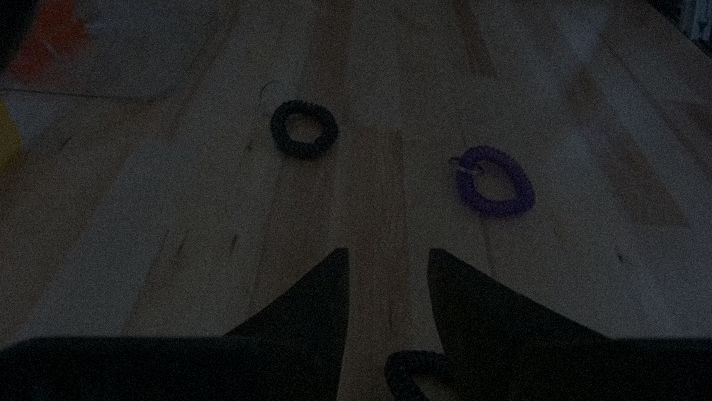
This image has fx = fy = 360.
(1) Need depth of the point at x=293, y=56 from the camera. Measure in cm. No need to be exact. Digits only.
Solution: 31
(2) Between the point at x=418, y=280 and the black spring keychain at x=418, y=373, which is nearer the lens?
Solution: black spring keychain at x=418, y=373
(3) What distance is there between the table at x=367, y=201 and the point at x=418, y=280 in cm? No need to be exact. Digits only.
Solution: 6
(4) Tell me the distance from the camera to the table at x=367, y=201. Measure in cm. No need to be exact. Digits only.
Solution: 22
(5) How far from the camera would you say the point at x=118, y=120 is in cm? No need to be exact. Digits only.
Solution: 25
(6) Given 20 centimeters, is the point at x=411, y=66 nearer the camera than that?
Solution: No.
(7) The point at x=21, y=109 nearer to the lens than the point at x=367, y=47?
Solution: Yes.
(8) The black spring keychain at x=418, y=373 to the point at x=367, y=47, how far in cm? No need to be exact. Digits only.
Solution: 28
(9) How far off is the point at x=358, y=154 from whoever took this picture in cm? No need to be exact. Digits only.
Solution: 24
